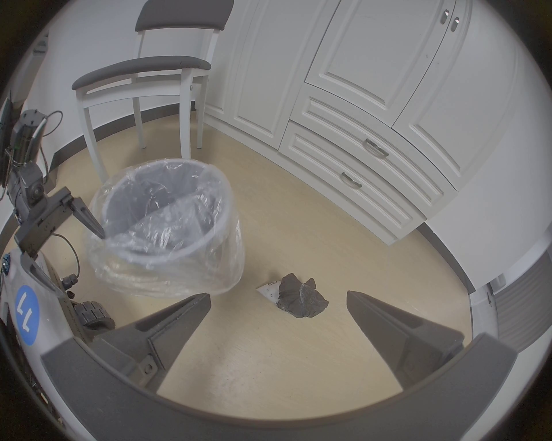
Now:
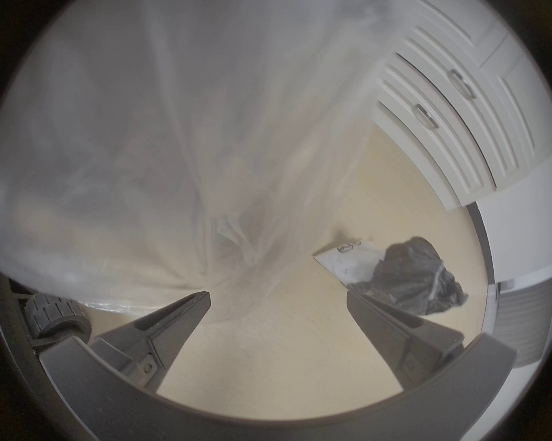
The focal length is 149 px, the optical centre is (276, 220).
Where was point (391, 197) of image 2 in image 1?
[319, 248]
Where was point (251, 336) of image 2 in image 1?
[219, 333]
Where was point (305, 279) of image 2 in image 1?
[251, 301]
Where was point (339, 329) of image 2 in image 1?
[276, 334]
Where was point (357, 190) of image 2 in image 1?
[289, 247]
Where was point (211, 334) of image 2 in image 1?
[196, 331]
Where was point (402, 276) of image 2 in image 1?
[286, 292]
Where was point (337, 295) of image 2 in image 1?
[272, 312]
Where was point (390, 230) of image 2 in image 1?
[316, 271]
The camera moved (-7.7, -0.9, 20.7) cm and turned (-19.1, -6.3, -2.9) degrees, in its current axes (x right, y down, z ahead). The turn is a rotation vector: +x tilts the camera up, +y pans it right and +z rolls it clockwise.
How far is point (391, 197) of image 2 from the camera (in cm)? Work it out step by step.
In image 1: (319, 248)
Lens distortion: too large to triangulate
Depth ≈ 33.1 cm
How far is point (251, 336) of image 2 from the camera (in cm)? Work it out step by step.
In image 1: (219, 333)
Lens distortion: too large to triangulate
Depth ≈ 17.7 cm
